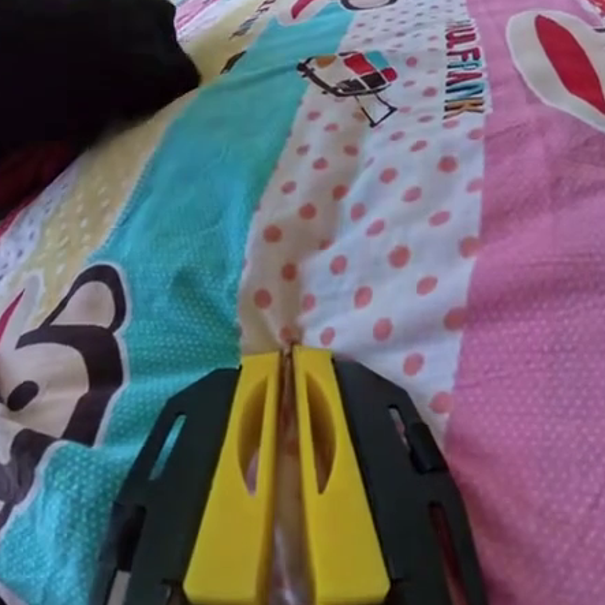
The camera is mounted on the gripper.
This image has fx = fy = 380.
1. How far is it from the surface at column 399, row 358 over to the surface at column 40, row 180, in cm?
approx. 38.2 cm
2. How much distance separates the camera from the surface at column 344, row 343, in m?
approx. 0.129 m
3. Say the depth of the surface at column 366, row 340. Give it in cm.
approx. 12.5 cm
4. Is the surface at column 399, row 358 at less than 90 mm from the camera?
no
